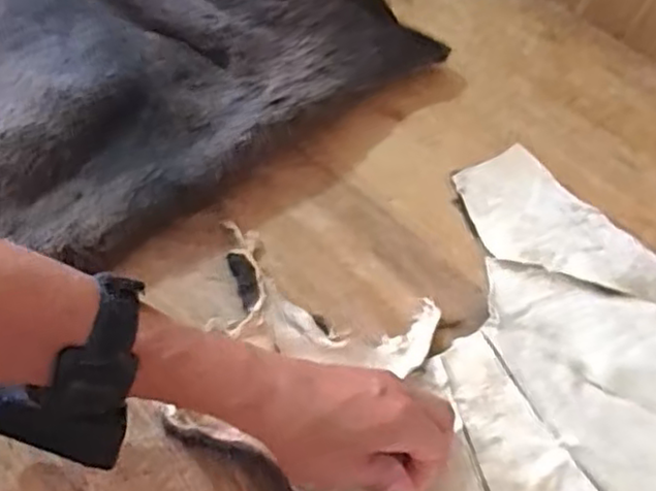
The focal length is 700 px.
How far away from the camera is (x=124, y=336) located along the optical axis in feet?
1.039

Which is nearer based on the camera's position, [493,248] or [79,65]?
[79,65]

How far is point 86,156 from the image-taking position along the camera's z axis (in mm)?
440

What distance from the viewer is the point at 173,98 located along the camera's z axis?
0.479 m

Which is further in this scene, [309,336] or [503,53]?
[503,53]

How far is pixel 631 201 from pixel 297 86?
0.897ft

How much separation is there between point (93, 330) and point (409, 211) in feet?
0.915

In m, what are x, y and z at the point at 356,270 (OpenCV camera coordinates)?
(0.018, 0.016, 0.487)

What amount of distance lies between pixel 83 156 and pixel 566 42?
459 millimetres

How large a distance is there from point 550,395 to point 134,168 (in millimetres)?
296

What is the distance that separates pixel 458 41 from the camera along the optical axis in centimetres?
64.0

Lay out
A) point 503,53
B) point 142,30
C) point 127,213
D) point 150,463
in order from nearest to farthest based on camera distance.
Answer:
point 150,463, point 127,213, point 142,30, point 503,53

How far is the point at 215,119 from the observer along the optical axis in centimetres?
48.4

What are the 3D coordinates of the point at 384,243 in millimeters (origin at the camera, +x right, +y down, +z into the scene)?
(38, -2, 504)

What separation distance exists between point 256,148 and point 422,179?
13.5 centimetres

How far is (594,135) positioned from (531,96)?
59mm

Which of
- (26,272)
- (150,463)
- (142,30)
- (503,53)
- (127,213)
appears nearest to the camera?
(26,272)

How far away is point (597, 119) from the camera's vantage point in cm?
61.1

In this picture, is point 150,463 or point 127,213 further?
point 127,213

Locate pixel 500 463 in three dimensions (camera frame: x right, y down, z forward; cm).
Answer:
(9.6, 12.4, 43.3)

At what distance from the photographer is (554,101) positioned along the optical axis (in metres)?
0.616

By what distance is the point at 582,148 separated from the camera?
594mm

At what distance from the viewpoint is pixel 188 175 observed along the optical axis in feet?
1.479
